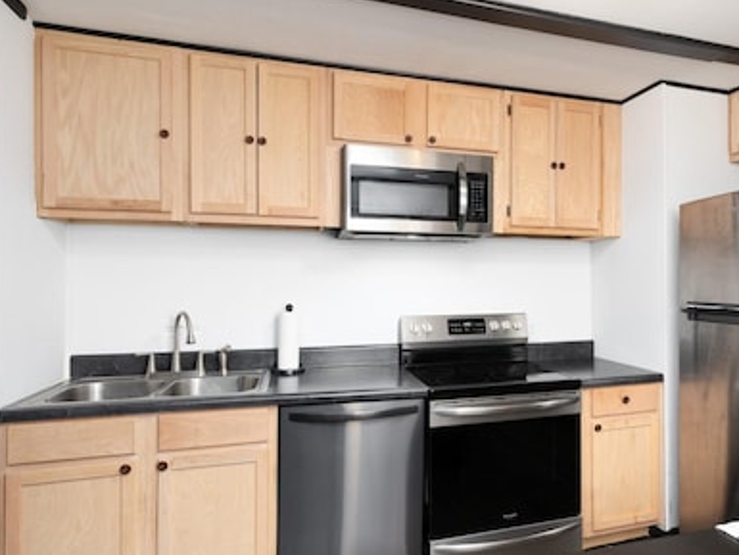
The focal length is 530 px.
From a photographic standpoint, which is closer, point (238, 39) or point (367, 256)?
point (238, 39)

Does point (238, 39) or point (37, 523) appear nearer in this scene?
point (37, 523)

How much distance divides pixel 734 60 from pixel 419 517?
245 centimetres

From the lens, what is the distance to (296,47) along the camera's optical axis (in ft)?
7.82

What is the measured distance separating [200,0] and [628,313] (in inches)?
95.1

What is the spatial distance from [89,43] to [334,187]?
1095 millimetres

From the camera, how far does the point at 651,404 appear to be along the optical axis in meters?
2.41

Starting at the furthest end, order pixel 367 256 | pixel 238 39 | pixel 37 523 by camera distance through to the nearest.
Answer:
pixel 367 256 → pixel 238 39 → pixel 37 523

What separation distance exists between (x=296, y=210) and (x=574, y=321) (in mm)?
1733

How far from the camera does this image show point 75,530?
200cm

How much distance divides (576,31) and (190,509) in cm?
237

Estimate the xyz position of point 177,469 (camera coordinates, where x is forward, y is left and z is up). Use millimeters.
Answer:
(2058, 684, -709)

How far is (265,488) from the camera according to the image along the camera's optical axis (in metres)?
2.09

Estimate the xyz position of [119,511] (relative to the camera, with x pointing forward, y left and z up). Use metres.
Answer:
(2.03, 0.87, -0.84)

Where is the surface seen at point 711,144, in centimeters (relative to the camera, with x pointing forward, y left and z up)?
(254, -180, 70)

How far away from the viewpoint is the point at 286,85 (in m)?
2.48

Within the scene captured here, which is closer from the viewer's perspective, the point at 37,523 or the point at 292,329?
the point at 37,523

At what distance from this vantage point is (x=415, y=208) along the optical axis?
2.49 metres

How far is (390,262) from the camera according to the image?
2822 millimetres

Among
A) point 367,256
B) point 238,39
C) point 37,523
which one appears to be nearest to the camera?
point 37,523

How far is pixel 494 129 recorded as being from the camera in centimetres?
263

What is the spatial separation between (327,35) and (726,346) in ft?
7.05

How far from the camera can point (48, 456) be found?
6.53ft
